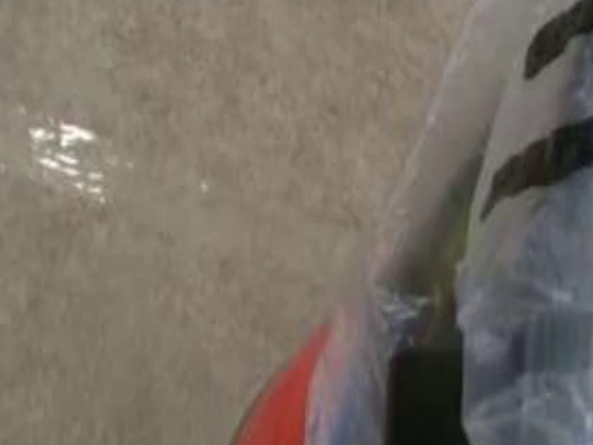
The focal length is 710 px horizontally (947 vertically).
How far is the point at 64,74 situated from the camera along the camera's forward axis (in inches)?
21.92

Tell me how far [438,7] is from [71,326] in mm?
392

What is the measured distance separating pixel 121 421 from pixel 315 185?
0.196m

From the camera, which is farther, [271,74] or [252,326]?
[271,74]

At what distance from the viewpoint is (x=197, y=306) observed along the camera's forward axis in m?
0.495

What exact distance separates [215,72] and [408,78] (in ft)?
0.537

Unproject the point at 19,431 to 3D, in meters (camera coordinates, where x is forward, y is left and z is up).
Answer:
(0.441, 0.160, -0.093)

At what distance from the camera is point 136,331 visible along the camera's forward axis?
48.0 cm

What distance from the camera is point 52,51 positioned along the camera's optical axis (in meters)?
0.564

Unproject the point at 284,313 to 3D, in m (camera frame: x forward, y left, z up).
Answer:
(0.505, 0.008, -0.048)

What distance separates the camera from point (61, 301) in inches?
18.90

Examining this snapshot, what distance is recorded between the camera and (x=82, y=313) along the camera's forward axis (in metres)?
0.480

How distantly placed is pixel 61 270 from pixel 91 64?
13.3 centimetres

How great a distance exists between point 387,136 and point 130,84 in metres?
0.199

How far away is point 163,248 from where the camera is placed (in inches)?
20.05

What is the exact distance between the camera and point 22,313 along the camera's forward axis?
0.473m

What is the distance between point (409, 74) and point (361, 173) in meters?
0.101

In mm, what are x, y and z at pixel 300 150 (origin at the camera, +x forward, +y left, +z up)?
(568, -5, 41)

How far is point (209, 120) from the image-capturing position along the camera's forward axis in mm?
564
